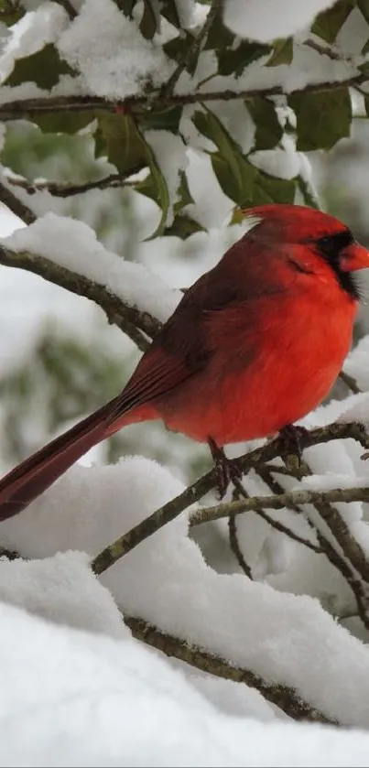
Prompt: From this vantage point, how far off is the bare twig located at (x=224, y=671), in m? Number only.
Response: 0.606

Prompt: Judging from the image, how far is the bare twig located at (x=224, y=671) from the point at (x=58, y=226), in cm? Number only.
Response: 24.4

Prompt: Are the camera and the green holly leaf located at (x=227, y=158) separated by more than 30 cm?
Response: Yes.

